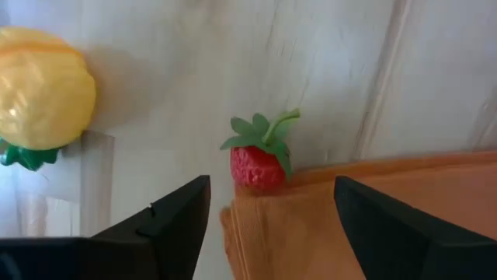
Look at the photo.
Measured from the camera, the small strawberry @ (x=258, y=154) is five inches away.
